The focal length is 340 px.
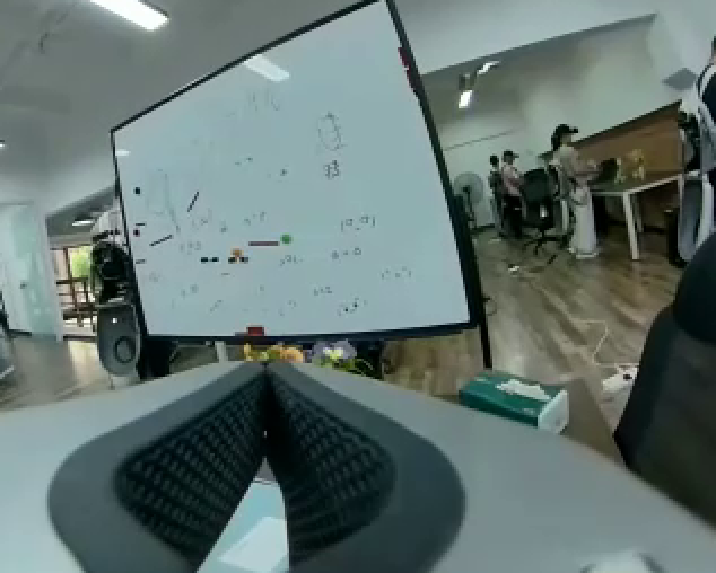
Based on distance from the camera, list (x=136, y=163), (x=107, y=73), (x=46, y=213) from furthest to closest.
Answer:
1. (x=46, y=213)
2. (x=107, y=73)
3. (x=136, y=163)

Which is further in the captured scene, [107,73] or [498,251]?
[498,251]

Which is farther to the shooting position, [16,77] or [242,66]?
[16,77]

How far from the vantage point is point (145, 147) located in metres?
1.055

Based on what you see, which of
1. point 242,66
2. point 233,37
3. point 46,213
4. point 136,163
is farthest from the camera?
point 46,213

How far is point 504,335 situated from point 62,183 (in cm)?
589.5

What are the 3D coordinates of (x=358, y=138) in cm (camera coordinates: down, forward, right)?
(-39.2, 86.5, 1.2)

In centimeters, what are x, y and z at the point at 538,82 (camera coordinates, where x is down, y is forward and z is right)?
(-284.6, 445.0, 288.5)

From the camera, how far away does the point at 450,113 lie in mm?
4865

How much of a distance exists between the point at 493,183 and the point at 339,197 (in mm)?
4884

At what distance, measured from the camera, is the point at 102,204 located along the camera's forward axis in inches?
159.79

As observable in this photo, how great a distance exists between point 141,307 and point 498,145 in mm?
5322

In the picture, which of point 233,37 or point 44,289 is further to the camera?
point 44,289

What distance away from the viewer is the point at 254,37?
2711 mm

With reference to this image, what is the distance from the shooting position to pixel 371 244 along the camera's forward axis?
93.2 cm

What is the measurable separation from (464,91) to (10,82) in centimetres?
660.2

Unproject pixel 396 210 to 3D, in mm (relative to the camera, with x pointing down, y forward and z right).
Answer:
(-193, 892, 104)

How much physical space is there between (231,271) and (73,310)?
5.466 m

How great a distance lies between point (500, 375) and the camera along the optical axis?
25.41 inches

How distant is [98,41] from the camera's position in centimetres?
244.3

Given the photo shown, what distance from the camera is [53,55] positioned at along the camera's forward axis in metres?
2.304

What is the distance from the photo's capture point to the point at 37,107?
9.462 feet

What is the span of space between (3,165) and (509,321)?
7.020 m
